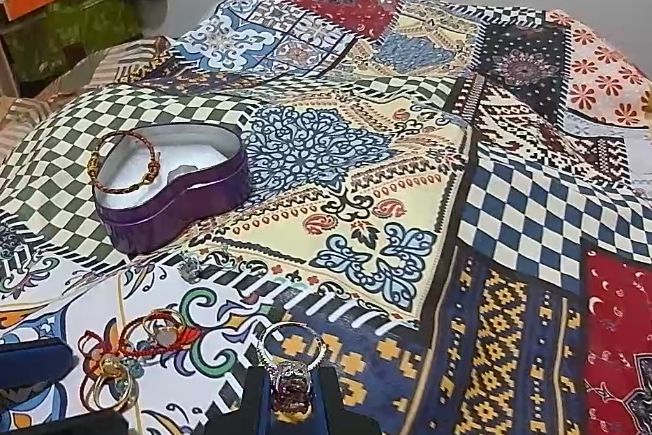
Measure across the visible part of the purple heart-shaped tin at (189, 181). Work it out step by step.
Real span ≈ 9.7 cm
Edge pixels: (92, 198), (249, 171)
Span in the image = sqrt((249 - 92)^2 + (198 - 171)^2) = 159 px
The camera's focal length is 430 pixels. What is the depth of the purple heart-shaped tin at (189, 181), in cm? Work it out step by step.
Distance from the camera = focal length * real span / span in the image = 430 * 9.7 / 159 = 26.2 cm
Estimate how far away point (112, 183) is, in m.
0.255
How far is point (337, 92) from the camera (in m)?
0.346
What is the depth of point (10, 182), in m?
0.320
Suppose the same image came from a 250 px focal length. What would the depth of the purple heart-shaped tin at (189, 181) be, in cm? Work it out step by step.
Distance from the camera = focal length * real span / span in the image = 250 * 9.7 / 159 = 15.3 cm
